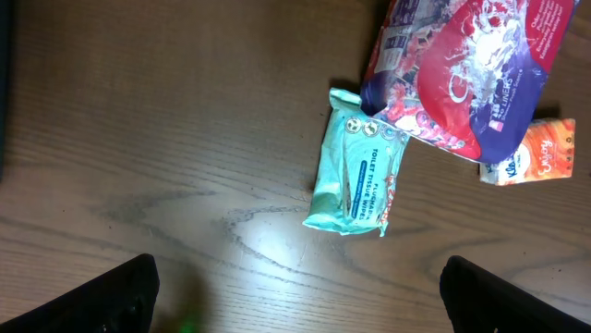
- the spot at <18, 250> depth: 0.287 metres
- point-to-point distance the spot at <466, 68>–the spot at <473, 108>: 0.027 metres
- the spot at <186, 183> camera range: 0.279 metres
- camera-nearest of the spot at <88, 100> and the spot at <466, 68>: the spot at <466, 68>
